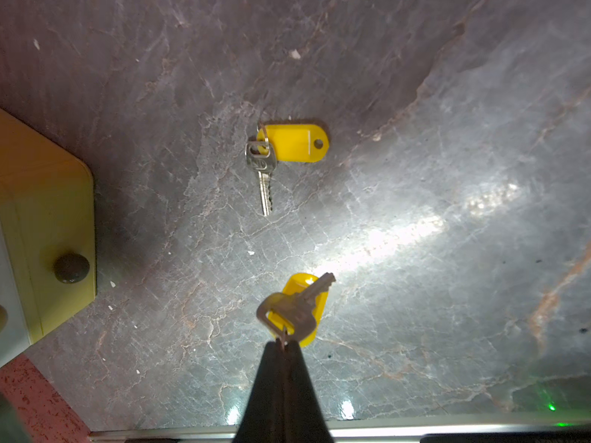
(1) Suppose a toss meant for the yellow tag located at x=299, y=141 hit the round knob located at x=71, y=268 instead. Did it go wide to the right or left of the target, as seen by the camera?
Solution: left
(2) If the yellow tag located at x=299, y=141 and the round knob swapped places, would the yellow tag located at x=299, y=141 look bigger to the camera afterward?
Solution: no
(3) In a list sorted by decreasing x-coordinate, would an object exactly at the image centre come before or after the round knob?
Solution: before
(4) Applying a synthetic depth-of-field filter focused right near the lens, which would lose less detail, the round knob or the yellow tag located at x=299, y=141?
Solution: the yellow tag
(5) When a scanner sweeps this picture from top to bottom, does it reach the yellow tag located at x=299, y=141 earlier than the round knob?
Solution: yes
